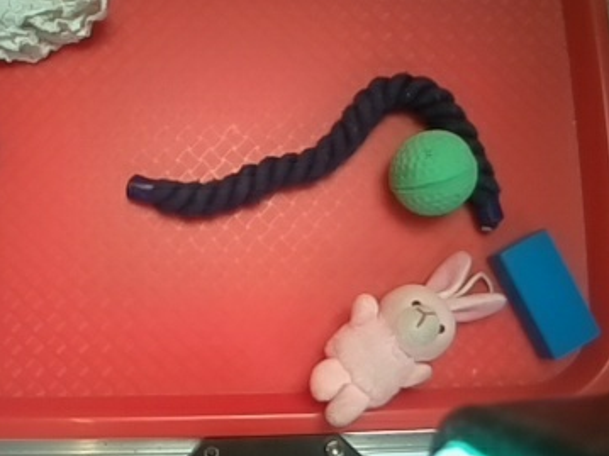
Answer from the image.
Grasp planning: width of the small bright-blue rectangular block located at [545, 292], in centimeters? 3.5
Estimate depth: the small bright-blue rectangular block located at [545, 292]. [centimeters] 28.1
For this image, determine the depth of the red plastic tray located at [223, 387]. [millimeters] 287
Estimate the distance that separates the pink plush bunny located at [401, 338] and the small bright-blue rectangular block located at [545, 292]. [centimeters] 8.7
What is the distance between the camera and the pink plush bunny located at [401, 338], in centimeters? 26.0
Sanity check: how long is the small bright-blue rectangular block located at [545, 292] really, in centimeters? 6.5
